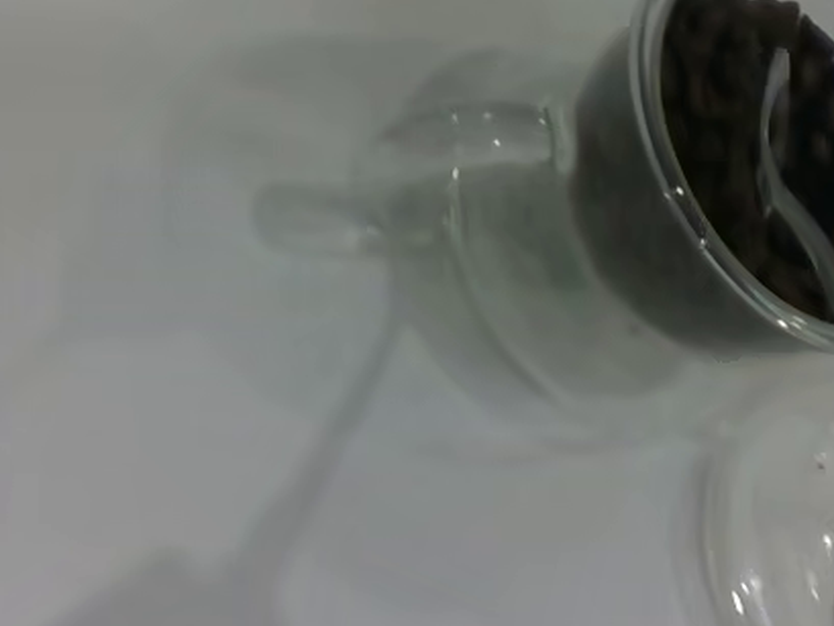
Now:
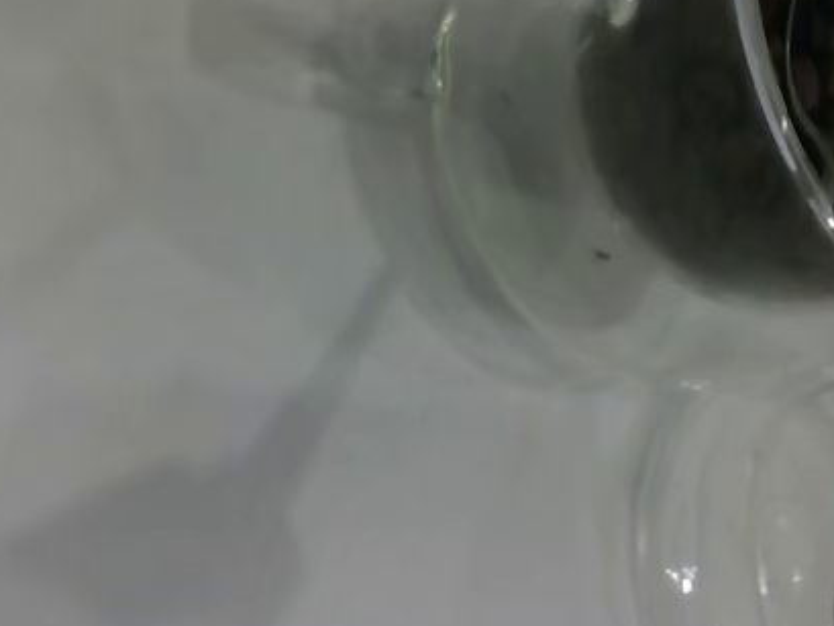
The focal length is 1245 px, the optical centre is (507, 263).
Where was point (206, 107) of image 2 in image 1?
[276, 282]
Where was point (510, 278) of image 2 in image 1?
[552, 365]
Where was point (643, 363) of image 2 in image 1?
[687, 414]
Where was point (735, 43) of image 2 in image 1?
[662, 173]
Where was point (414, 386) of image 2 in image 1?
[479, 470]
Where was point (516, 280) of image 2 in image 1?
[558, 365]
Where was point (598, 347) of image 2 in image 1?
[642, 408]
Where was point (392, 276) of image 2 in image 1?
[447, 384]
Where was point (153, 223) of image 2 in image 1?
[247, 382]
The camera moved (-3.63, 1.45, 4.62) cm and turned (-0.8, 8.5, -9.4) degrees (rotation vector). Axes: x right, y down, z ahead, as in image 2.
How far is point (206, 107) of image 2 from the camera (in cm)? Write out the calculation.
Match in image 1: (276, 282)
Lens distortion: small
With the camera's turn undone = (276, 282) rotated by (0.8, -8.5, 9.4) degrees = (80, 210)
Disparity in x = 80 - 206 = -126 px
Pixels from centre = 80 - 507 = -427 px
Depth = (focal length * move right - pixels from centre * move ahead) / disparity = (1245 * (-3.63) - (-427) * 4.62) / (-126) = (-4519.35 - (-1972.74)) / (-126) = -2546.61 / (-126) = 20.2 cm
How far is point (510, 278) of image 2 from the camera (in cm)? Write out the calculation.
Match in image 1: (552, 365)
Lens distortion: small
With the camera's turn undone = (552, 365) rotated by (0.8, -8.5, 9.4) degrees = (352, 339)
Disparity in x = 352 - 510 = -158 px
Pixels from centre = 352 - 507 = -155 px
Depth = (focal length * move right - pixels from centre * move ahead) / disparity = (1245 * (-3.63) - (-155) * 4.62) / (-158) = (-4519.35 - (-716.1)) / (-158) = -3803.25 / (-158) = 24.1 cm
